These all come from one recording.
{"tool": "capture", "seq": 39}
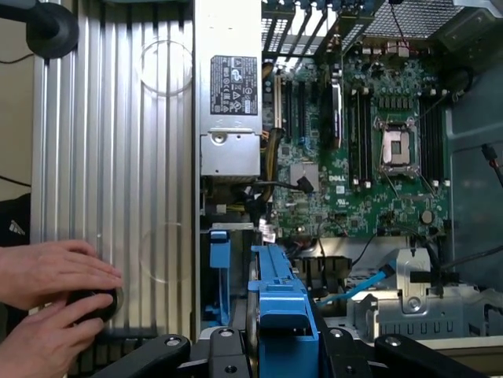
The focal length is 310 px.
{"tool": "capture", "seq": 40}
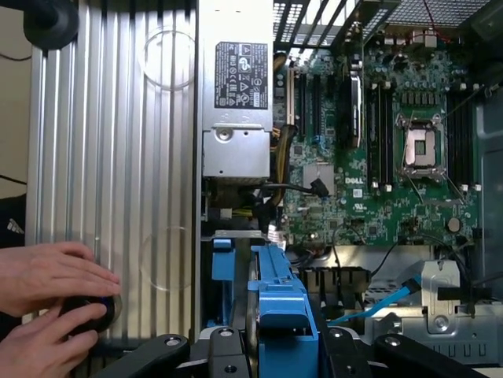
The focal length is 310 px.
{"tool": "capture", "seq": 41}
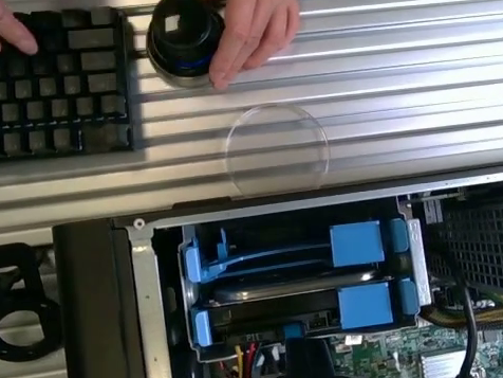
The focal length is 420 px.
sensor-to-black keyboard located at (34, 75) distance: 35.0cm
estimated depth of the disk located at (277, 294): 21.1cm
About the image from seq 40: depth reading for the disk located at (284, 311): 10.0cm
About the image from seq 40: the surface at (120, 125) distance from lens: 45.3cm
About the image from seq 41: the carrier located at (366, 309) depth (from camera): 20.4cm
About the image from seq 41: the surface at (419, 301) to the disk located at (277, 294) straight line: 7.2cm
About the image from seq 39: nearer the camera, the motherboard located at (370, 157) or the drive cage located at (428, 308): The drive cage
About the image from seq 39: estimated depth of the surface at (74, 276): 39.7cm
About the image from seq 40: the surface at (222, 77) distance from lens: 29.1cm
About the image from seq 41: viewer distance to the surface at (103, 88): 34.6cm
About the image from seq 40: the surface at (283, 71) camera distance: 44.2cm
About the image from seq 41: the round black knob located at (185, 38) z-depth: 33.7cm
